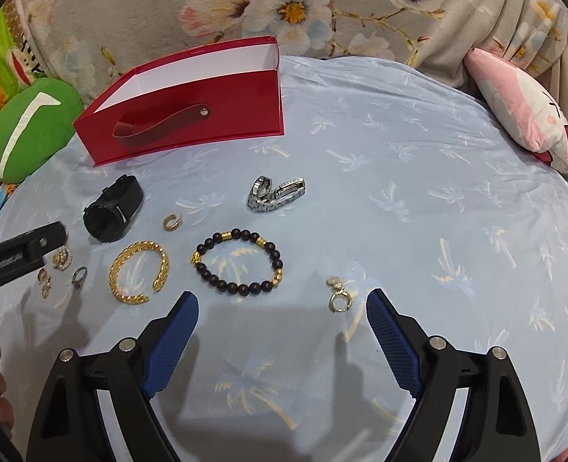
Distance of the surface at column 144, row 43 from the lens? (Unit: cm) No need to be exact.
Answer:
Estimated at 38cm.
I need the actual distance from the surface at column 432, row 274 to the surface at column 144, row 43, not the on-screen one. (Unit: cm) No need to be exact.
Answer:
Around 71cm.
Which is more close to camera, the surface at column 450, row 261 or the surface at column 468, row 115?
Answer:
The closer one is the surface at column 450, row 261.
